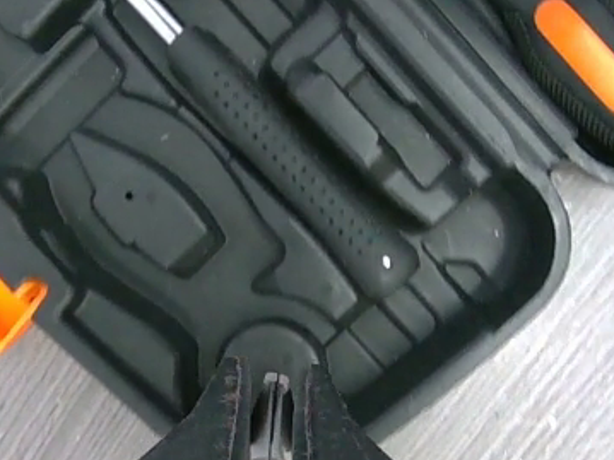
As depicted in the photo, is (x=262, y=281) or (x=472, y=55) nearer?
(x=472, y=55)

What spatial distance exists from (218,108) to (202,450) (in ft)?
0.49

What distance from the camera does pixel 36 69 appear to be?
0.22m

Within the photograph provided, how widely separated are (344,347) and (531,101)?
0.10 m

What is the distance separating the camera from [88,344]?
0.21 metres

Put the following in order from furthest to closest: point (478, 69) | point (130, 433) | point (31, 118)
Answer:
point (130, 433) → point (31, 118) → point (478, 69)

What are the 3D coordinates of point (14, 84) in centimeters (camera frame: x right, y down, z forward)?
(-9.5, -4.7, 21.9)

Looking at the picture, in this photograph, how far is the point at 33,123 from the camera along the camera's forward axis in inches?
8.91

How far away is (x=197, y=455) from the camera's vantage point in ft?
0.29

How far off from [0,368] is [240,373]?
15.5cm

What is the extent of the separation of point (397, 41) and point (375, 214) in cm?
5.3

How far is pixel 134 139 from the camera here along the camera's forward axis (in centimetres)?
22.4

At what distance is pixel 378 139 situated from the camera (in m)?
0.21

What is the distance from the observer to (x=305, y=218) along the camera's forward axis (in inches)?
8.76

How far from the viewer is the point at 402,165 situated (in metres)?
0.22

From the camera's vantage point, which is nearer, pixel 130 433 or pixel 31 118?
pixel 31 118

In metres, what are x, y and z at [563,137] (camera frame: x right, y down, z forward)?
(0.076, -0.027, 0.205)

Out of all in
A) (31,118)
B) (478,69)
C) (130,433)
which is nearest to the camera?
(478,69)

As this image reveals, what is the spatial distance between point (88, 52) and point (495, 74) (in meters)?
0.13

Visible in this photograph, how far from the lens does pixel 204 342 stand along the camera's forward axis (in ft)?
0.73

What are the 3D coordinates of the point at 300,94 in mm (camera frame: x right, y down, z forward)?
(-2, -42, 216)

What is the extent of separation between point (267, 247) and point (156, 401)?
2.46 inches
